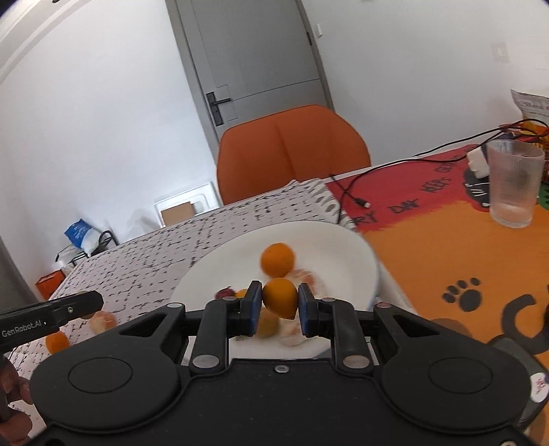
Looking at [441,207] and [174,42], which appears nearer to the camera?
[441,207]

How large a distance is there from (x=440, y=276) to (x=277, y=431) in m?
0.244

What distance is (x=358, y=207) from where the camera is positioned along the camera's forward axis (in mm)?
389

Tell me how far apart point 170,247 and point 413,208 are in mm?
415

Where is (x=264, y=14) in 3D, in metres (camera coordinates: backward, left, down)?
(-1.268, 0.122, -1.412)

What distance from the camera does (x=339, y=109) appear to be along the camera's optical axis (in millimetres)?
1517

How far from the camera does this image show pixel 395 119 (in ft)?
3.145

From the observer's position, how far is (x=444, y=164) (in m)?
0.456

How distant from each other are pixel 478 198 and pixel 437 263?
177 millimetres

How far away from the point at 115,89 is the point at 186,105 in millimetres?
576

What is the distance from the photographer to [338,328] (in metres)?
0.075

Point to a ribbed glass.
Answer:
(515, 181)

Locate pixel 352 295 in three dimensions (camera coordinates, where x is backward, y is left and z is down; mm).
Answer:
(-202, -58, 57)

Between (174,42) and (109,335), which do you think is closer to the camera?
(109,335)

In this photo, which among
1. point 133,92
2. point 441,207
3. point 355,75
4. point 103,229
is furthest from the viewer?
point 103,229

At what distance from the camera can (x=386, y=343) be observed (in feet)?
0.229

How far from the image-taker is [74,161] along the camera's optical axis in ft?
4.745

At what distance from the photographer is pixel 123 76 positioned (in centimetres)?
128.8

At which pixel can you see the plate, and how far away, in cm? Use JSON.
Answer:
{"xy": [343, 240], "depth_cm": 25.8}

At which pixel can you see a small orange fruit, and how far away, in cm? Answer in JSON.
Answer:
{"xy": [280, 297], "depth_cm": 12.2}
